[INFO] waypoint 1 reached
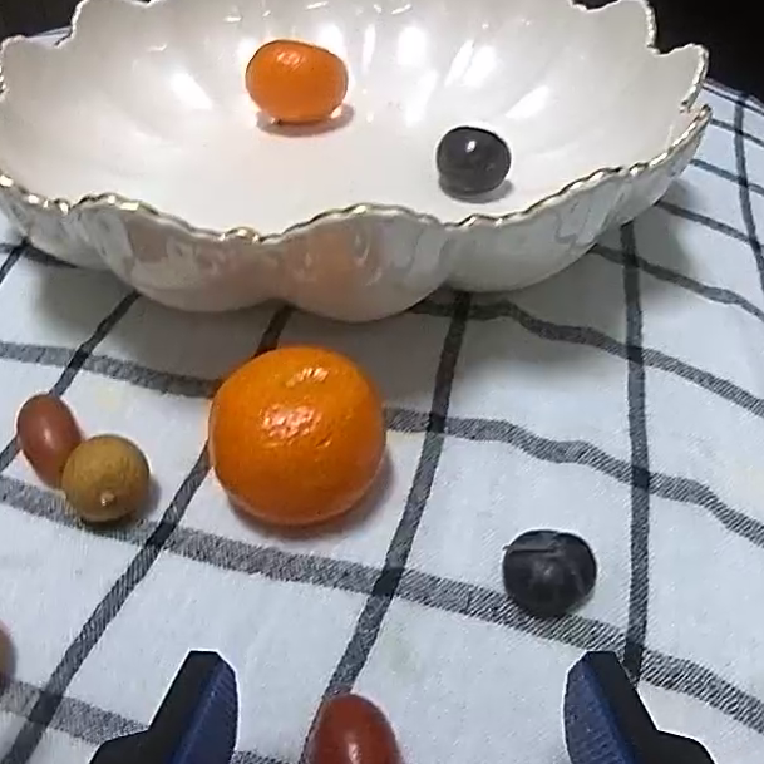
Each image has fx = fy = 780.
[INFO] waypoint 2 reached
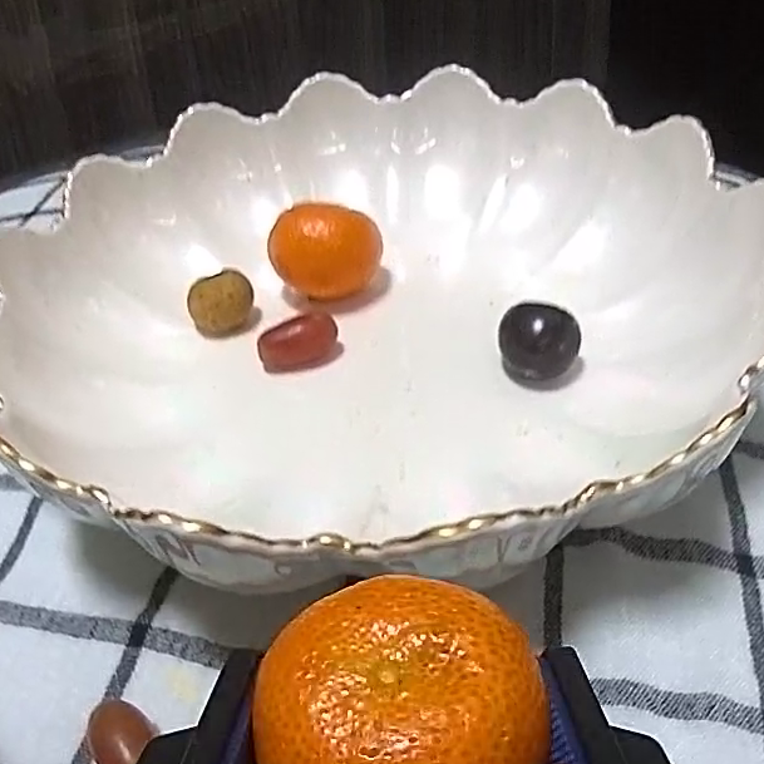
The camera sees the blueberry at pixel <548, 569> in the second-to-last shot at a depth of 175 mm.
